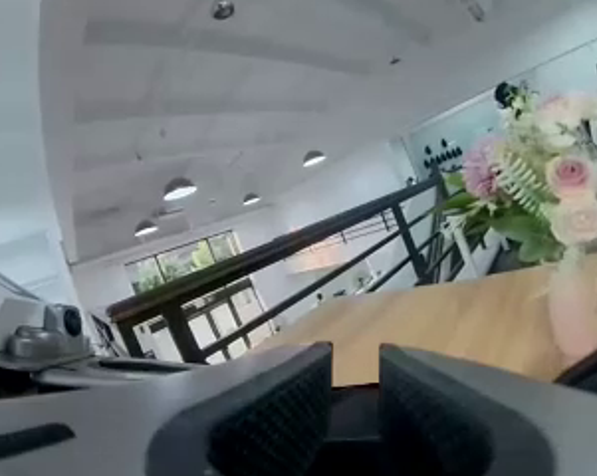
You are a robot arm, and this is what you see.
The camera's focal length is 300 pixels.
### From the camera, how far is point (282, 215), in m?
About 6.678 m

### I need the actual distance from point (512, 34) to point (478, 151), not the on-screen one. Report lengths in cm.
About 569.6 cm

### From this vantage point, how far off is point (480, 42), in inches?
About 156.4 in

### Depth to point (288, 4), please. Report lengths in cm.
About 297.8 cm

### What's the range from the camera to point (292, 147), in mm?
About 6529 mm

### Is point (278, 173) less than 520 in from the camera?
Yes

